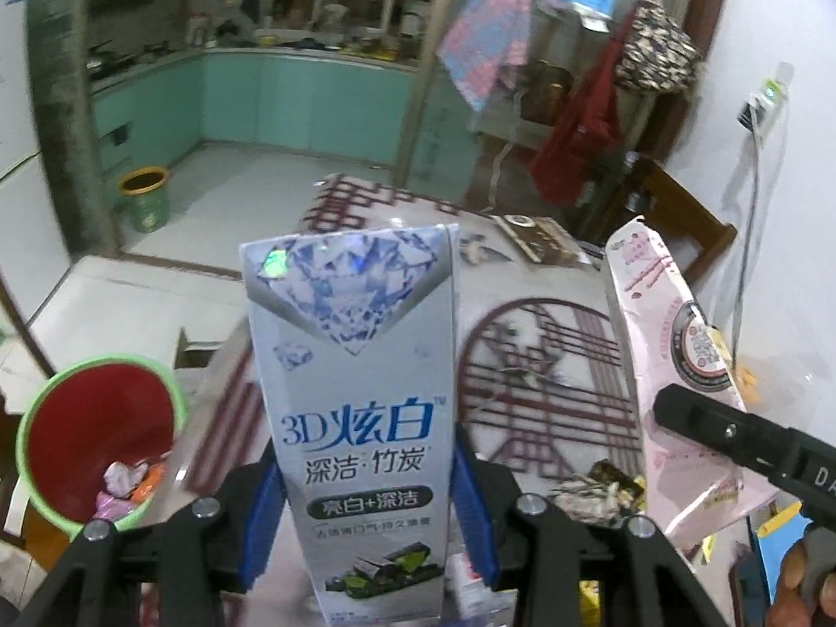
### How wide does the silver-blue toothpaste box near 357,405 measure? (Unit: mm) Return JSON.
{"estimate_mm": 45}

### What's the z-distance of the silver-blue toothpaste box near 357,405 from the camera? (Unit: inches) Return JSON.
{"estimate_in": 3.5}

